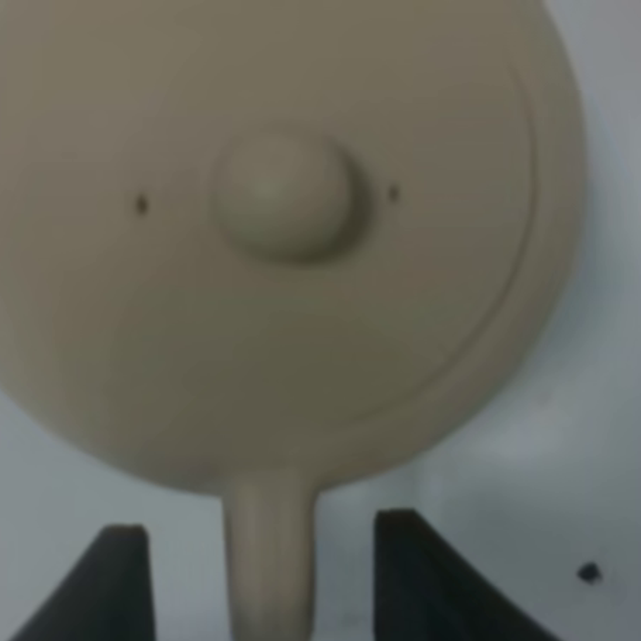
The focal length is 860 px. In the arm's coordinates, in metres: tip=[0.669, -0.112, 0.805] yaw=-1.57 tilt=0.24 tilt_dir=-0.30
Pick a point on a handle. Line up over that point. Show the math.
Handle: at (268, 507)
Where the gripper would land: (253, 553)
Gap right in the picture ~ 0.002 m
Gap up in the picture ~ 0.008 m
Picture right, in the arm's axes = (cos(yaw), sin(yaw)) = (cos(-1.57), sin(-1.57)) = (0.001, -1.000)
Picture up, in the arm's axes = (-sin(yaw), cos(yaw)) = (1.000, 0.001)
Move = gap right * picture right + gap up * picture up = 0.002 * (0.001, -1.000) + 0.008 * (1.000, 0.001) = (0.008, -0.002) m
Goal = tip + move = (0.669, -0.112) + (0.008, -0.002) = (0.677, -0.114) m
Distance to move = sqrt(0.008**2 + (-0.002)**2) = 0.008 m
Lined up to begin with (within 0.02 m)? 0.008 < 0.02, so yes
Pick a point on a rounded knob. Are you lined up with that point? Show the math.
Rounded knob: at (283, 200)
Where the gripper would land: (253, 553)
Gap right in the picture ~ 0.002 m
Gap up in the picture ~ 0.049 m
Picture right, in the arm's axes = (cos(yaw), sin(yaw)) = (cos(-1.57), sin(-1.57)) = (0.001, -1.000)
Picture up, in the arm's axes = (-sin(yaw), cos(yaw)) = (1.000, 0.001)
Move = gap right * picture right + gap up * picture up = 0.002 * (0.001, -1.000) + 0.049 * (1.000, 0.001) = (0.049, -0.002) m
Goal = tip + move = (0.669, -0.112) + (0.049, -0.002) = (0.718, -0.114) m
Distance to move = sqrt(0.049**2 + (-0.002)**2) = 0.049 m
Lined up (within 0.02 m)? 0.049 >= 0.02, so no
